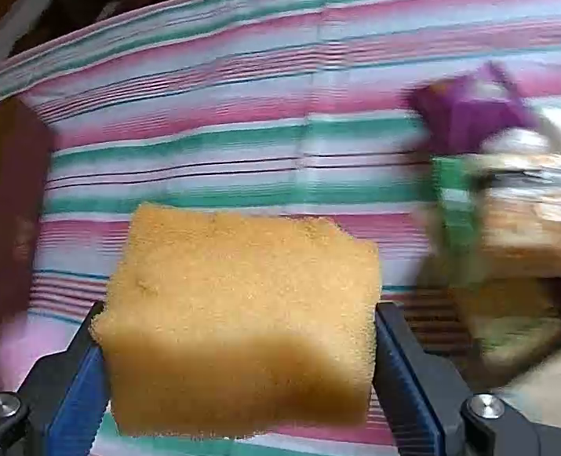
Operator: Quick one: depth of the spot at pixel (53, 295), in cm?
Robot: about 28 centimetres
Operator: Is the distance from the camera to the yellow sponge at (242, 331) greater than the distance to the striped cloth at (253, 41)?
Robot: no
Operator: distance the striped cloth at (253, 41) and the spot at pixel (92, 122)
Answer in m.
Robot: about 0.15 metres
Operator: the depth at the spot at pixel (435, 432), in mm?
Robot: about 74 millimetres
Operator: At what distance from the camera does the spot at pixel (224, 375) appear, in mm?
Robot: about 102 millimetres
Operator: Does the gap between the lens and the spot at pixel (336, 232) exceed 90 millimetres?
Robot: yes
